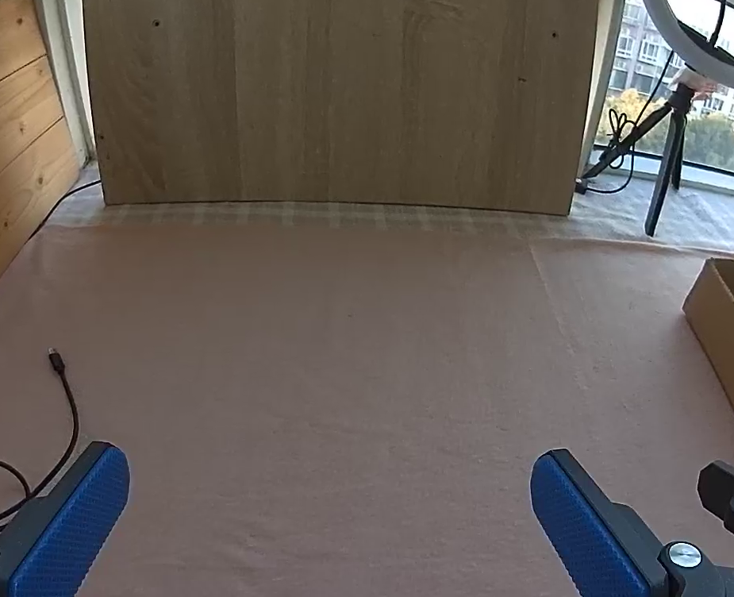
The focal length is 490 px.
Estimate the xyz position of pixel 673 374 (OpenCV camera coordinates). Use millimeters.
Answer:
(301, 72, 408)

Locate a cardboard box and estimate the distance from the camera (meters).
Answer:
(733, 350), 0.380 meters

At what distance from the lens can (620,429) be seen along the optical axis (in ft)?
1.194

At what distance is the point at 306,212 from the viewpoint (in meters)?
0.569

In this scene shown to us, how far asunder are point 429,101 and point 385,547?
45.4cm

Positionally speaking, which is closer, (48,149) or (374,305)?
(374,305)

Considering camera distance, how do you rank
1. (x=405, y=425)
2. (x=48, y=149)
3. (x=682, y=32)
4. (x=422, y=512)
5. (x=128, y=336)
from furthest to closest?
1. (x=48, y=149)
2. (x=682, y=32)
3. (x=128, y=336)
4. (x=405, y=425)
5. (x=422, y=512)

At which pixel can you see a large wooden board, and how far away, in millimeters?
(340,25), 476 millimeters

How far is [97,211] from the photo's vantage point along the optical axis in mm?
563

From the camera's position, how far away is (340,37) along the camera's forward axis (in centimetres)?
48.3

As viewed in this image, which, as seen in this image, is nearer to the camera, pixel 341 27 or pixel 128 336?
pixel 128 336

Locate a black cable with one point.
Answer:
(67,398)

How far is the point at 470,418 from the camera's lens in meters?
0.370

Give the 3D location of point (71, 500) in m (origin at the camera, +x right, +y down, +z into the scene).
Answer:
(-0.055, 0.039, 0.075)

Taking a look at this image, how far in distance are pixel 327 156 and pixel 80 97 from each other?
0.402 meters

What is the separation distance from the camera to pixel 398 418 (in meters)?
0.369

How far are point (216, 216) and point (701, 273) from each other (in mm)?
558

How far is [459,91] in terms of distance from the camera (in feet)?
1.702

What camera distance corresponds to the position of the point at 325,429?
0.359 m

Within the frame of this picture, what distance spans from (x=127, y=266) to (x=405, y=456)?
353 millimetres
